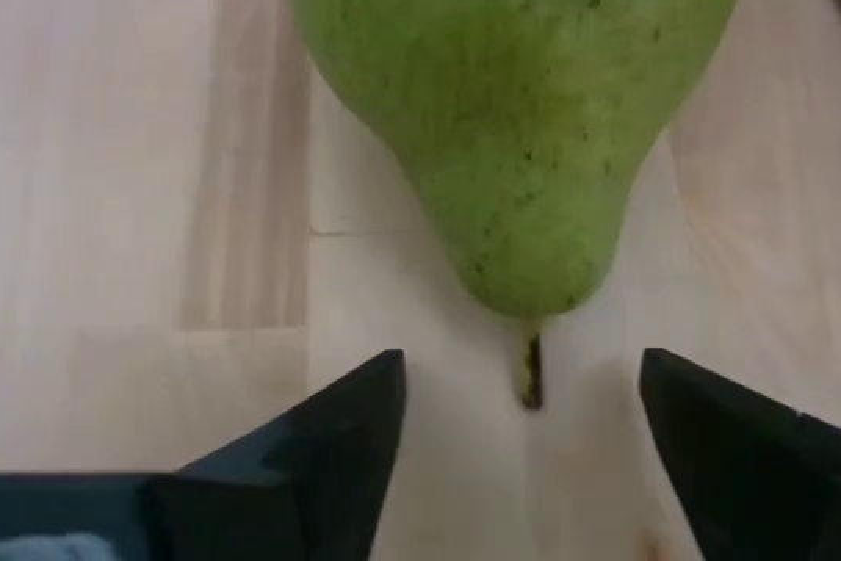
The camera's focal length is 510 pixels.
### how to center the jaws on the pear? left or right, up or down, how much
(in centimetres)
Move the gripper 0.4 centimetres to the left and 5.6 centimetres up.

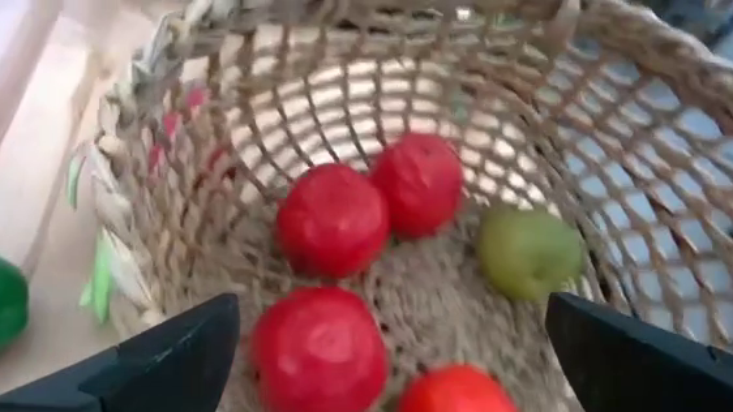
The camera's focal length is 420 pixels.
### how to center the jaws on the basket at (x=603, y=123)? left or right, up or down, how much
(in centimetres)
Move the gripper 14.9 centimetres to the right and 3.0 centimetres up.

